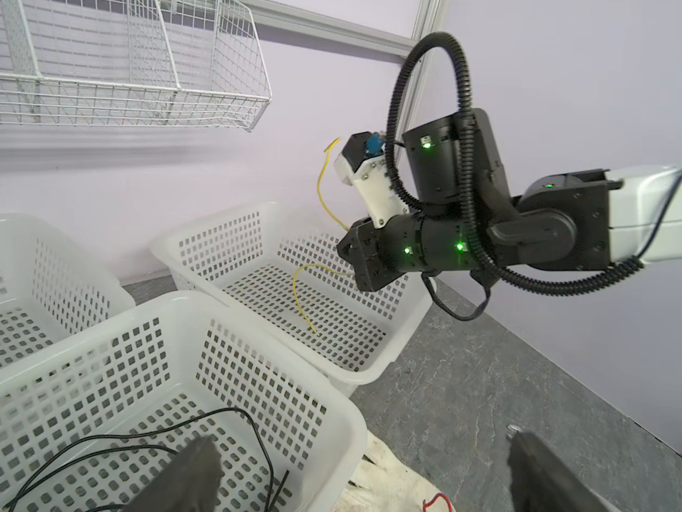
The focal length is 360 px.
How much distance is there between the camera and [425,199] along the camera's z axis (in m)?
0.299

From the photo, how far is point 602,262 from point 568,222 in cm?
3.6

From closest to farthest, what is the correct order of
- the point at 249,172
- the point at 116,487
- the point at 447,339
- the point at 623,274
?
1. the point at 623,274
2. the point at 116,487
3. the point at 447,339
4. the point at 249,172

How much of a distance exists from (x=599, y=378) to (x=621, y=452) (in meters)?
0.167

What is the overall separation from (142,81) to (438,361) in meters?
0.565

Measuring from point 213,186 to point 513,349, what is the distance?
0.591m

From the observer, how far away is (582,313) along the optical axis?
0.640m

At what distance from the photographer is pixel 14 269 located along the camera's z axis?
48.5cm

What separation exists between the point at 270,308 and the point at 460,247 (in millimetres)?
367

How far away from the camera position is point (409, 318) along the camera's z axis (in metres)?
0.469

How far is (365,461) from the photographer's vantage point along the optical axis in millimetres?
409

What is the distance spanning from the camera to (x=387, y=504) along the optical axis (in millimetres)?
371

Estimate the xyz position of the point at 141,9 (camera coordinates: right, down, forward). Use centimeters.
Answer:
(-24.0, -27.6, 44.3)

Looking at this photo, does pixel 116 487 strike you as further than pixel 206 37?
No

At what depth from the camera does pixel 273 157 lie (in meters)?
0.685

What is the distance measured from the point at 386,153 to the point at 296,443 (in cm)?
28.5

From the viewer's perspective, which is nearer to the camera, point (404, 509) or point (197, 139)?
point (404, 509)

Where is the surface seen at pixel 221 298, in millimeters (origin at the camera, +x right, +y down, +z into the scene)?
(-139, 46, 430)

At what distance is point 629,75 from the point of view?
52.7 cm

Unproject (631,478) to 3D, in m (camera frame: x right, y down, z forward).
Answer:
(0.386, 0.275, 0.467)

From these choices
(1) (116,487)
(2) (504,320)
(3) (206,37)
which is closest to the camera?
(1) (116,487)

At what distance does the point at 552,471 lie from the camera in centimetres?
7.7

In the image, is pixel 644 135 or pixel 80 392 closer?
pixel 80 392
